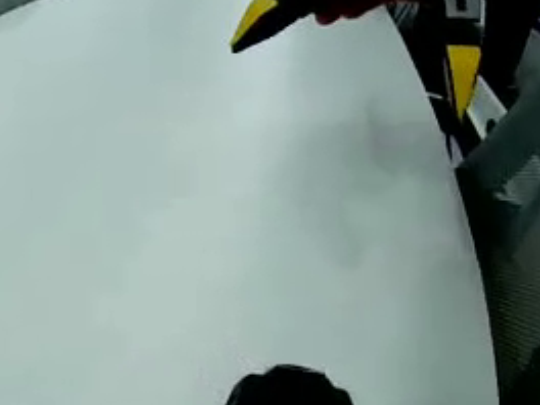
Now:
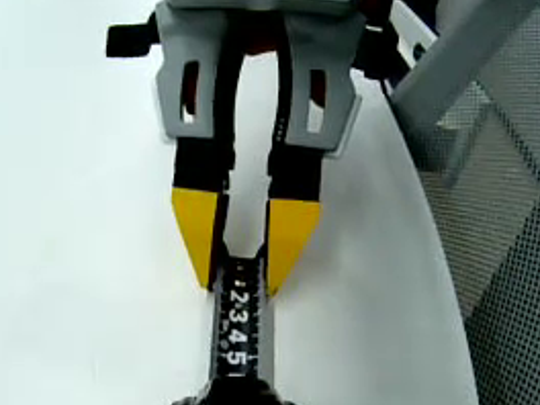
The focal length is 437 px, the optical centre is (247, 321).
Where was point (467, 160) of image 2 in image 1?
[526, 233]
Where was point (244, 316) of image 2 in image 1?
moved
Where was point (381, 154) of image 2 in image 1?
[452, 218]
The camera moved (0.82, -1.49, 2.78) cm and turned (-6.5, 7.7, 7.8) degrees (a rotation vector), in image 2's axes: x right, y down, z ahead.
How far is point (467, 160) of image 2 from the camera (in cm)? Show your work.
Match in image 1: (526, 233)
Lens distortion: too large to triangulate
Depth: about 26.0 cm
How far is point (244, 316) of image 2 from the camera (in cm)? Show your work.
Match in image 1: it moved, so can't triangulate
Depth: about 19.6 cm
